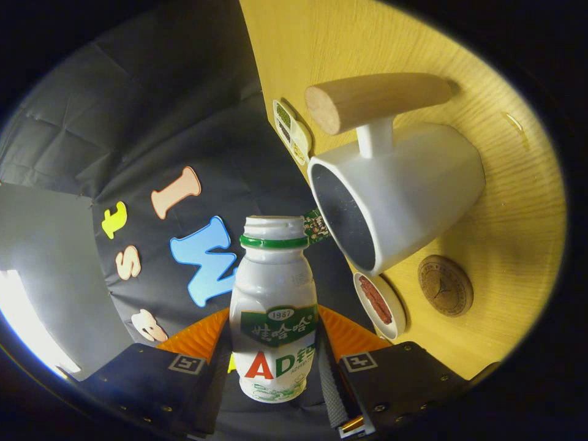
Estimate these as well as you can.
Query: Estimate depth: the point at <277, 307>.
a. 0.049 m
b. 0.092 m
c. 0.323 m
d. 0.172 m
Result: b.
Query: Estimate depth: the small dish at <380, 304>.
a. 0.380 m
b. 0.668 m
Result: a.
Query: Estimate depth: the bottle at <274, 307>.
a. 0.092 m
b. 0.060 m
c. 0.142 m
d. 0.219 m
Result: a.
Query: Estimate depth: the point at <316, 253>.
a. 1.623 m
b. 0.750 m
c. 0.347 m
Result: b.
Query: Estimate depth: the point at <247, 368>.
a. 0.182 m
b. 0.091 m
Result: b.
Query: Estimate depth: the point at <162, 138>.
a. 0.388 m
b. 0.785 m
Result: b.
